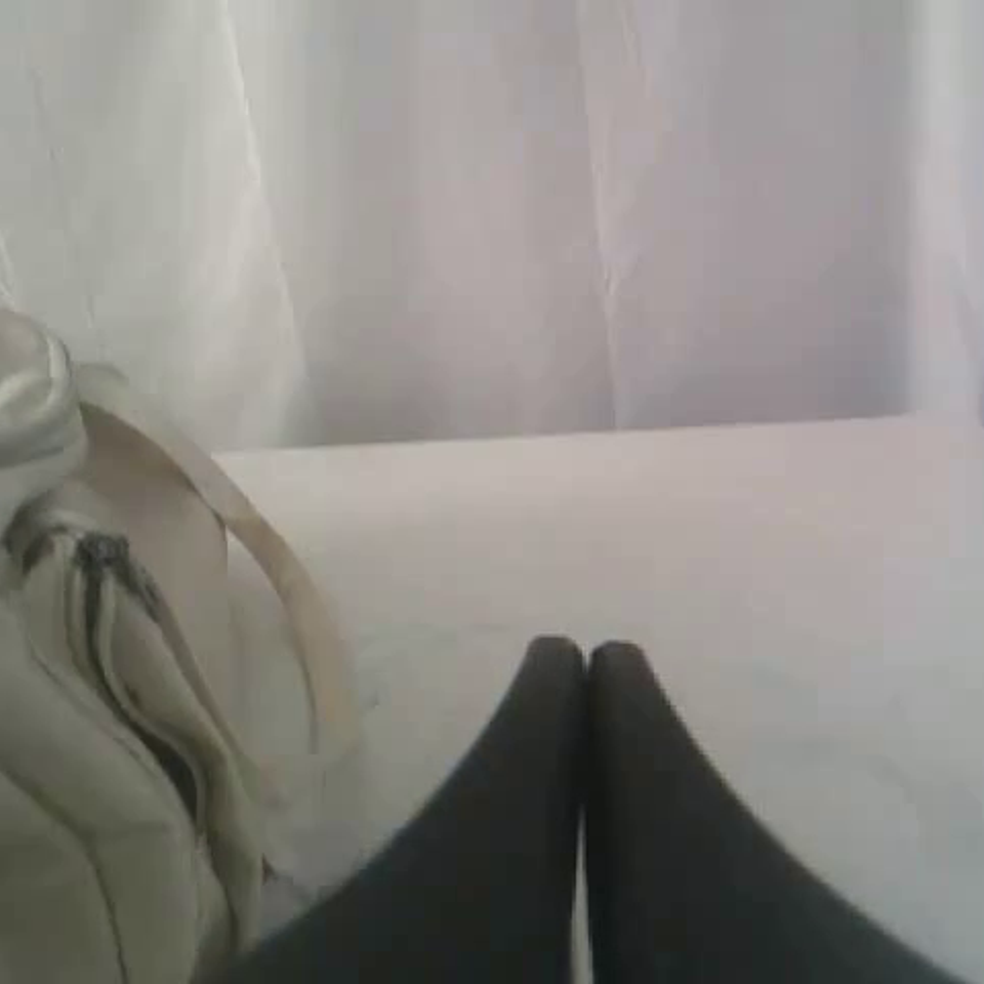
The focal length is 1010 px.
For the bag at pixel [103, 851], what's the left/right correction for the gripper (centimetres)? Positive means right.
-12.0
As viewed from the wrist camera, by how much is the bag above or below the gripper's line (centimetres)? Count down as positive.
11.3
How far away from the viewer does the bag sit (centimetres)?
25.7
